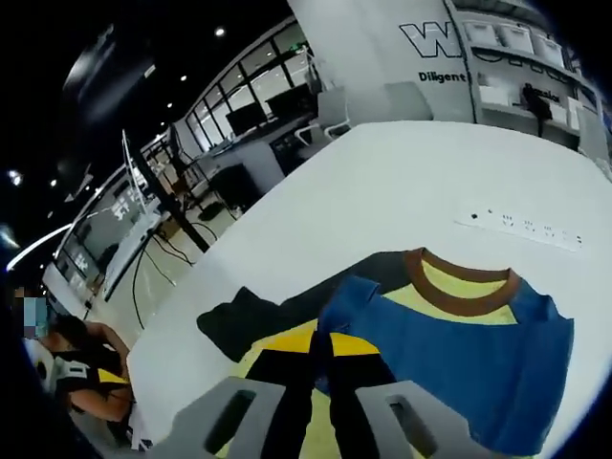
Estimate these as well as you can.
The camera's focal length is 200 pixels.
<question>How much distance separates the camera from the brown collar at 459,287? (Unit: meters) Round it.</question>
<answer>0.17 meters</answer>
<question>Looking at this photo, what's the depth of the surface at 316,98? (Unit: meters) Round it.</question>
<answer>1.87 meters</answer>
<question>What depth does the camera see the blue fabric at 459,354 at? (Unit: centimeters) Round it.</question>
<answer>12 centimeters</answer>
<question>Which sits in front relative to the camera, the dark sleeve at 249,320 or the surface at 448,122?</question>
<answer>the dark sleeve at 249,320</answer>
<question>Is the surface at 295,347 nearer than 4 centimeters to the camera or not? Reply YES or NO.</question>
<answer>NO</answer>
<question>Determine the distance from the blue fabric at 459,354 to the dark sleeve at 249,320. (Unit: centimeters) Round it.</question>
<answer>22 centimeters</answer>
